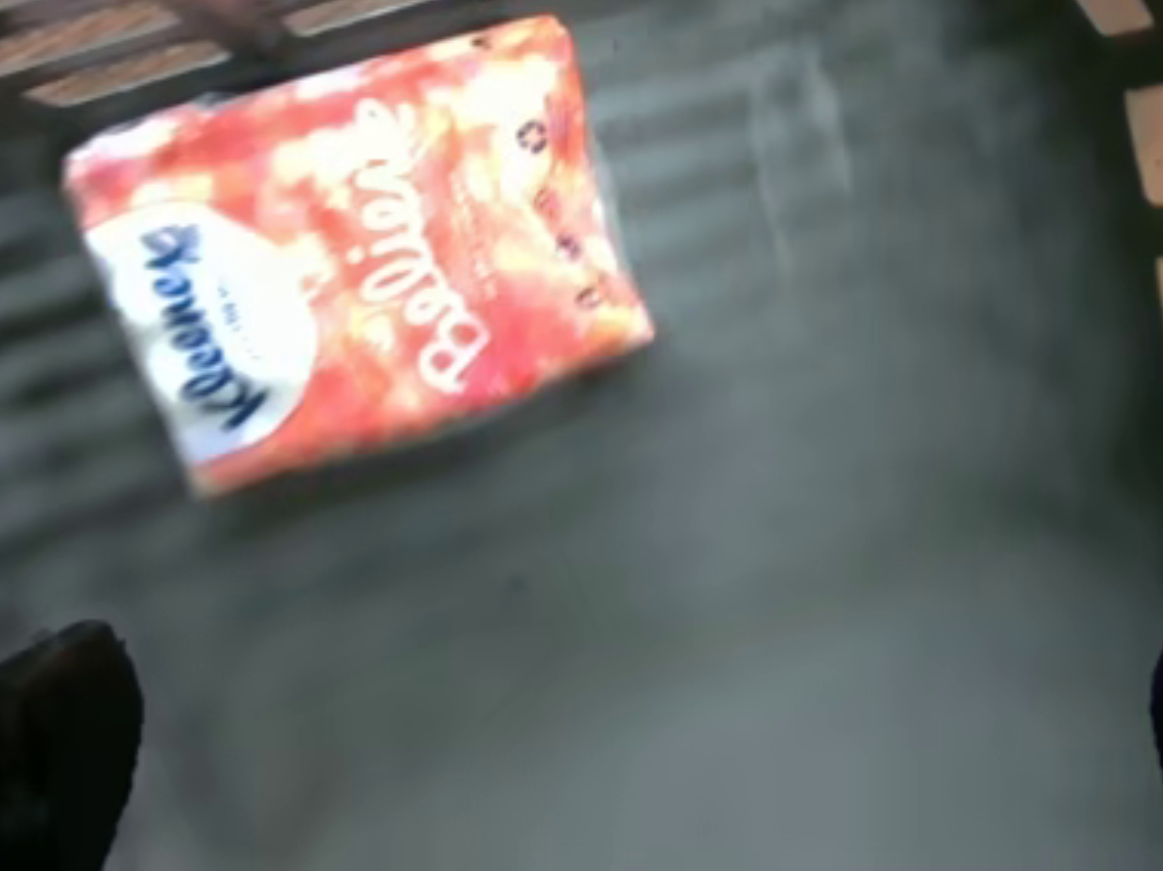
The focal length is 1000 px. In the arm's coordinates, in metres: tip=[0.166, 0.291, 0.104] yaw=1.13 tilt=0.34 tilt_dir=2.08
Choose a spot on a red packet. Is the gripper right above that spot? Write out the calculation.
Red packet: at (345, 225)
Going straight down, the gripper lands at: (544, 417)
Offset right in the image ≈ -0.031 m
Offset up in the image ≈ 0.037 m
Image right, in the arm's axes = (cos(yaw), sin(yaw)) = (cos(1.13), sin(1.13)) = (0.427, 0.904)
Image up, in the arm's axes = (-sin(yaw), cos(yaw)) = (-0.904, 0.427)
Move = offset right × image right + offset up × image up = -0.031 × (0.427, 0.904) + 0.037 × (-0.904, 0.427) = (-0.047, -0.012) m
Goal = tip + move = (0.166, 0.291) + (-0.047, -0.012) = (0.119, 0.279) m
Length of the move = √((-0.047)² + (-0.012)²) = 0.049 m
Lined up (within 0.02 m)? 0.049 ≥ 0.02, so no
